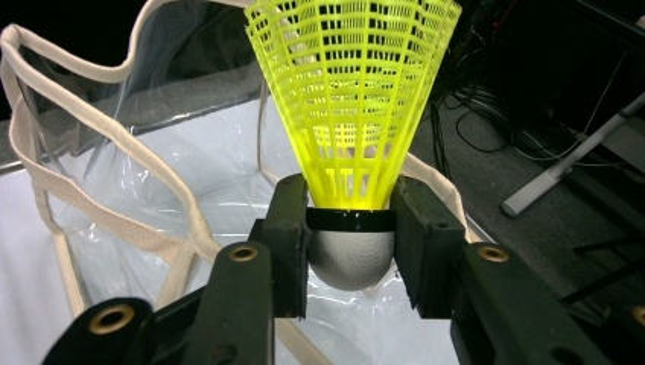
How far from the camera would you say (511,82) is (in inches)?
61.61

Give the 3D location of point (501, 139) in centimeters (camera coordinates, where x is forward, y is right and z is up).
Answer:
(153.8, 83.7, 20.0)

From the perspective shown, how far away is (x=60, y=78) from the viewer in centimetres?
20.8

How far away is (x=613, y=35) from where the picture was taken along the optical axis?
2.290 feet

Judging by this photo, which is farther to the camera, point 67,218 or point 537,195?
point 537,195

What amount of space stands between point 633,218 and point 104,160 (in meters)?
1.835

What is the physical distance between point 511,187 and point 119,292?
1.439 meters

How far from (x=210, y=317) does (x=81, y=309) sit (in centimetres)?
30.5

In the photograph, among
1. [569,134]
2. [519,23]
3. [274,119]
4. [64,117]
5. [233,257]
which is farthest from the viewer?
[569,134]

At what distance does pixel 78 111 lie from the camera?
6.66 inches

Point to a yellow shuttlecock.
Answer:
(350, 114)

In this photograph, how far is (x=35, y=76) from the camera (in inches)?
6.68

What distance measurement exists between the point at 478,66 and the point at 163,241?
6.133 ft

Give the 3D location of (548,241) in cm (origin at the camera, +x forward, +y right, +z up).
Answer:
(122.4, 84.4, -22.0)

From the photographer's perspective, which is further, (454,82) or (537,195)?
(454,82)

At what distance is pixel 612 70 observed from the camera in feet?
4.128

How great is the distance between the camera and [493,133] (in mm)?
1554

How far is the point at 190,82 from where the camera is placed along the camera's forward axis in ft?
1.077
